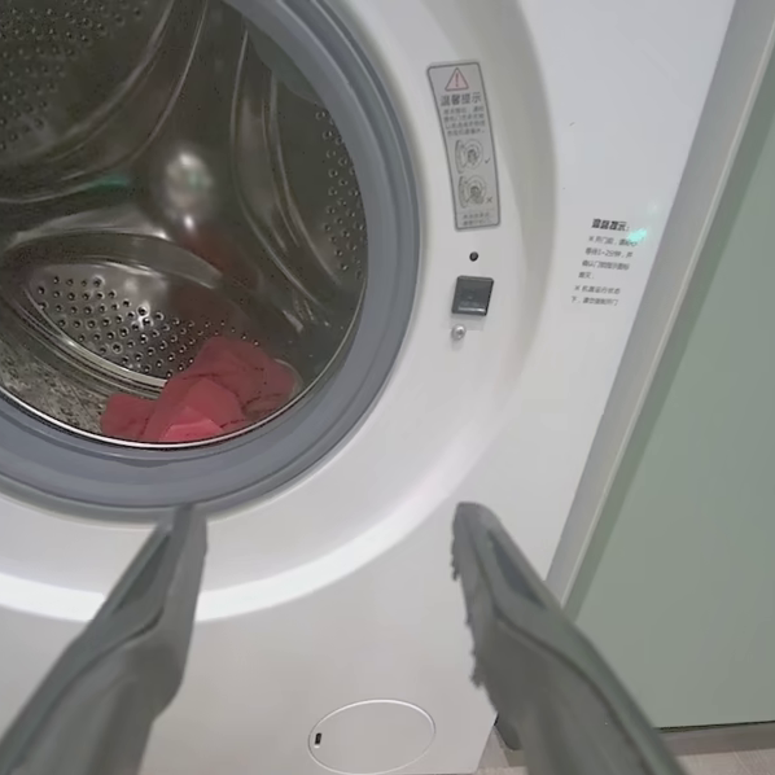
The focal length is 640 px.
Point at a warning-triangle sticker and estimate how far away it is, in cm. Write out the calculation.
Pixel: (463, 144)
Endpoints: (453, 64), (483, 228)
Size in the image = √((483 − 453)² + (228 − 64)²) = 167 px
Physical size ≈ 8.2 cm
Depth = focal length × physical size / size in the image = 640 × 8.2 / 167 = 31.4 cm
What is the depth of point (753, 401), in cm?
42.0
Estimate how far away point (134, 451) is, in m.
0.45
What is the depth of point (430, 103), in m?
0.32
